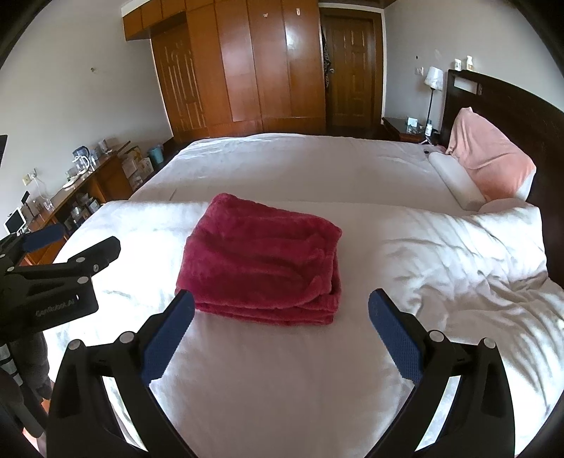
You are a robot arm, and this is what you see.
What's the camera depth reading for the surface at (368, 147)?
A) 122cm B) 44cm C) 27cm D) 74cm
A
What's the camera depth reading for the surface at (301, 117)?
A) 157cm B) 446cm C) 264cm
C
What's the camera depth reading for the surface at (145, 240)?
A) 51cm B) 17cm C) 87cm D) 29cm
A
